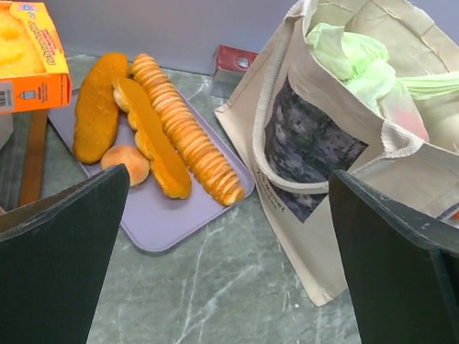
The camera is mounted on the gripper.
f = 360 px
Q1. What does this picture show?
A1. It shows a gripper's view of a marbled surface with a tray of bread-like items, a beige fabric bag and a colourful box.

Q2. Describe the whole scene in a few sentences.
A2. A light purple tray holding several bread-like items sits on a grey-green marbled surface. To its right is a beige fabric bag with a dark printed patch and pale green plastic inside, and an orange and yellow box is at the upper left. Two dark gripper fingers reach in from the lower left and right.

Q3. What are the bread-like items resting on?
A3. A light purple tray

Q4. distance gripper fingertips→the orange box at pixel (x=3, y=53)? Roughly is fine.
A4. 25 cm.

Q5. how far to the tote at pixel (x=352, y=150) from the fingertips
Roughly is fine.
A5. 28 cm.

